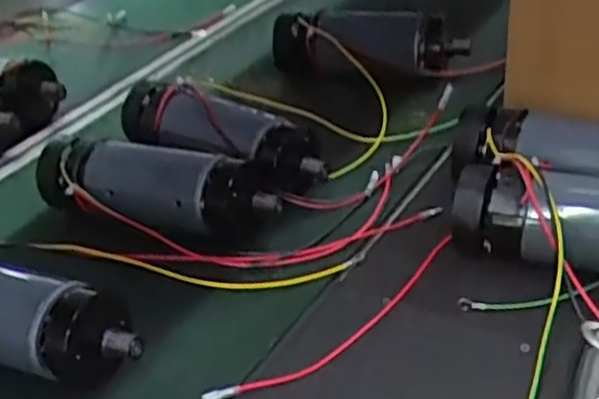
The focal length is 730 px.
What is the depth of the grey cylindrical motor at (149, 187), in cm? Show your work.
Edges: (35, 172), (265, 203)
Physical size ~ 21.4 cm
Size in the image = sqrt((265 - 35)**2 + (203 - 172)**2) = 232 px
Distance from the camera = focal length * physical size / size in the image = 730 * 21.4 / 232 = 67.3 cm
